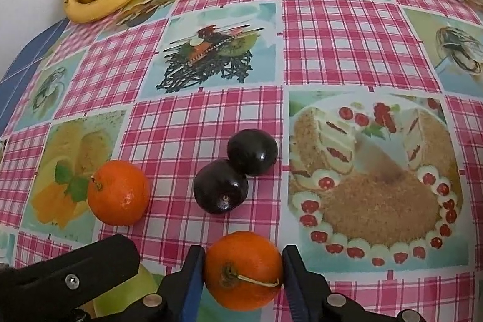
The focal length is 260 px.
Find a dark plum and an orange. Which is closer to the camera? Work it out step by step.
Dark plum: at (220, 187), depth ≈ 12.5 cm
Orange: at (242, 272), depth ≈ 9.7 cm
Compare the depths: 9.7 < 12.5
Closer: orange
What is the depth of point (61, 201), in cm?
17.6
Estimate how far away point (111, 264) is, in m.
0.083
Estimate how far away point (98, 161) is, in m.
0.179
